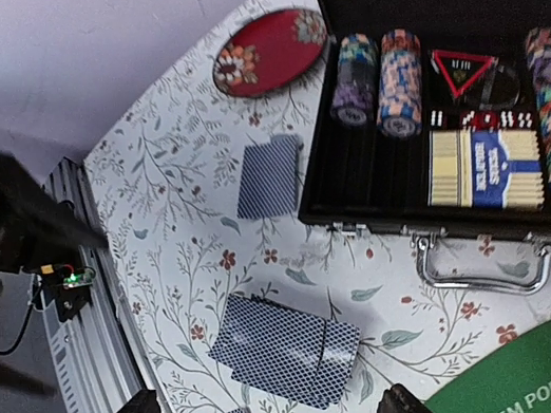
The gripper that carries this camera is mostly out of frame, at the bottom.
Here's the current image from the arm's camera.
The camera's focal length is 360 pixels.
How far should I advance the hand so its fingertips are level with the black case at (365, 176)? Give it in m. It's 0.227 m.
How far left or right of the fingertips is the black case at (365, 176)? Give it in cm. My estimate is 8.6 cm to the right.
